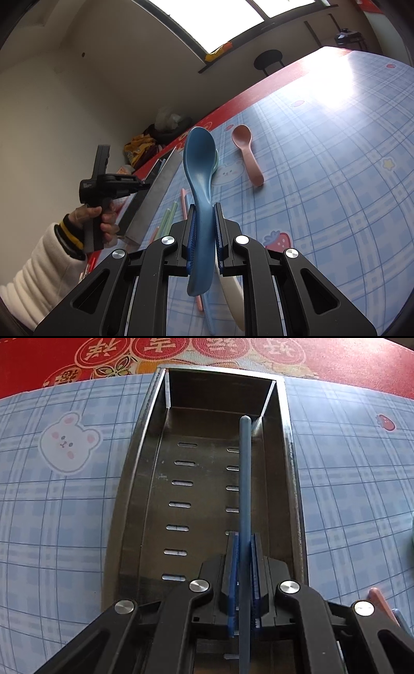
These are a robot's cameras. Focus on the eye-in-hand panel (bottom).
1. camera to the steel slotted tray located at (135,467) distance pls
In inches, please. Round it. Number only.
5
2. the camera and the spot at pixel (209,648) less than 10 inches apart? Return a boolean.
true
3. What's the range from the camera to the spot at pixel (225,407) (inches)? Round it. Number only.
7
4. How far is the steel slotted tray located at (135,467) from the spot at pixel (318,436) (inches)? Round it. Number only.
6
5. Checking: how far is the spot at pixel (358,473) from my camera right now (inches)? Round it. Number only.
7
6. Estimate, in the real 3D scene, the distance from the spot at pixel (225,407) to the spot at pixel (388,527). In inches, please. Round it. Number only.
7
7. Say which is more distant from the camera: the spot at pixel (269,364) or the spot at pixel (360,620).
spot at pixel (269,364)
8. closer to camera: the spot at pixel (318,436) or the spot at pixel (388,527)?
spot at pixel (388,527)
